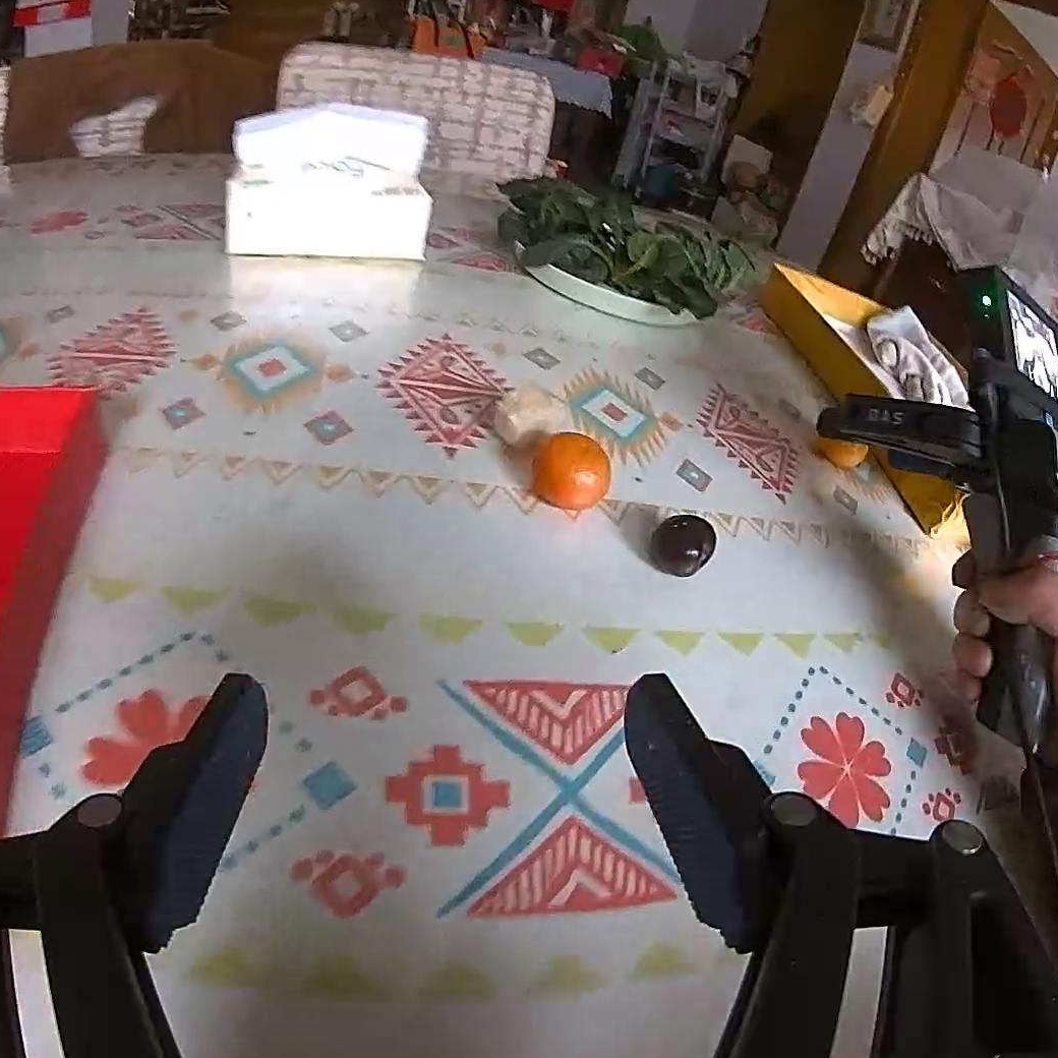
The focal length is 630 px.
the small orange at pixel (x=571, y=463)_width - 1.3 inches
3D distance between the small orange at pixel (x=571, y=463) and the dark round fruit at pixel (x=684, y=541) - 2.2 inches
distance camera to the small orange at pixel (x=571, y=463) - 10.0 inches
